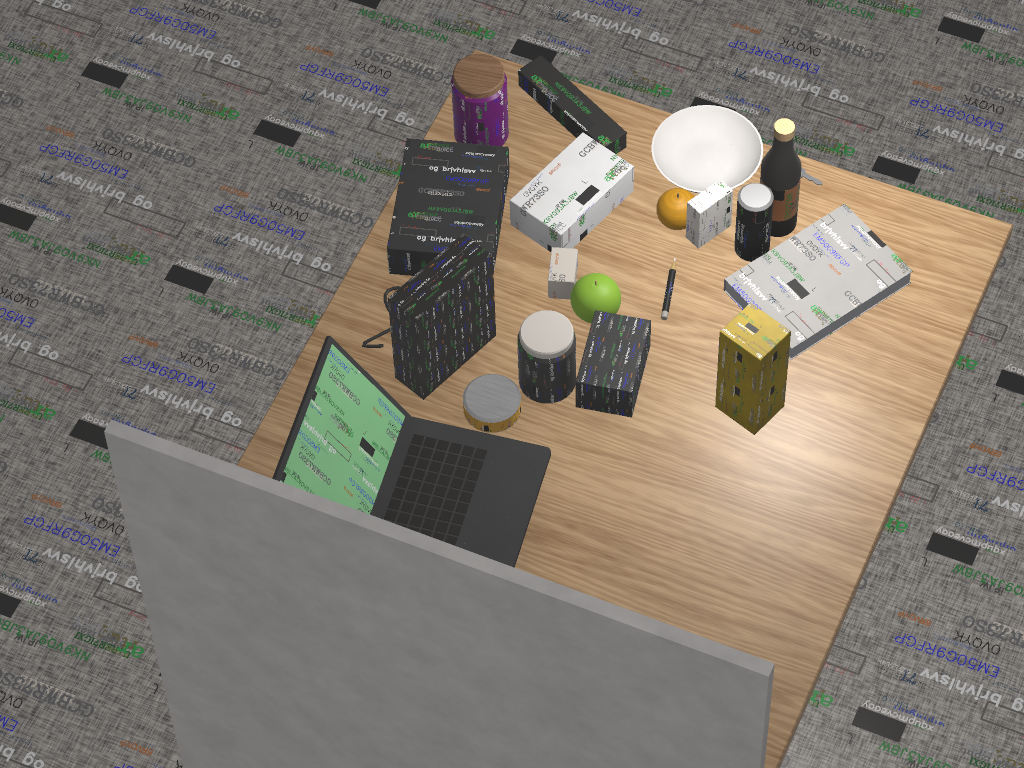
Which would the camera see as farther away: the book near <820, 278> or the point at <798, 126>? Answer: point at <798, 126>
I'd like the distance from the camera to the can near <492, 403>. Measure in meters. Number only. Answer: 4.60
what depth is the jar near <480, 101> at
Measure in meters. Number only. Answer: 4.79
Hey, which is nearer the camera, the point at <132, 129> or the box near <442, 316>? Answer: box near <442, 316>
